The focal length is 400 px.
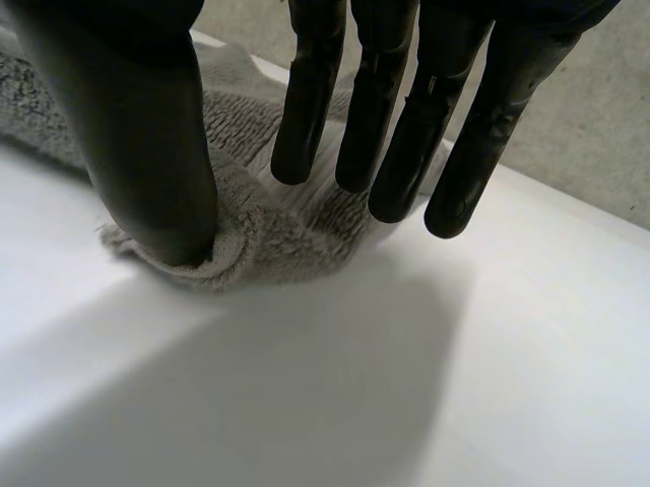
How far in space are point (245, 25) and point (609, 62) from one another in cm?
56.5

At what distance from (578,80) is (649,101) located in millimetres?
82

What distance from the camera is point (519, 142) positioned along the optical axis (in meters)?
0.559

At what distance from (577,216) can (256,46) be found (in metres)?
0.581

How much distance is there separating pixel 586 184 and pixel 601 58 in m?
0.157

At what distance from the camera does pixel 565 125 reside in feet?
1.734

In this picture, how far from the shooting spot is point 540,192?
51.2cm

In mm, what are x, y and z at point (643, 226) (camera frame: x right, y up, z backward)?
(420, 18, -516)

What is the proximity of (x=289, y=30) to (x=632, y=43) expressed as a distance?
1.591 ft

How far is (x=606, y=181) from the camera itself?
52.3 cm

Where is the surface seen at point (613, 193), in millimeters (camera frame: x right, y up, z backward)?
(386, 62, -523)

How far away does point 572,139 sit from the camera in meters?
0.529

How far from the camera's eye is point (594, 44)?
19.33 inches

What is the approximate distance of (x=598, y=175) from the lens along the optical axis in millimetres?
526

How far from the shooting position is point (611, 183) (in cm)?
52.2

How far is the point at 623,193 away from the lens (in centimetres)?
51.8

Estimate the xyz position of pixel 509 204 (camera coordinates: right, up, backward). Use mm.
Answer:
(204, 39, -433)
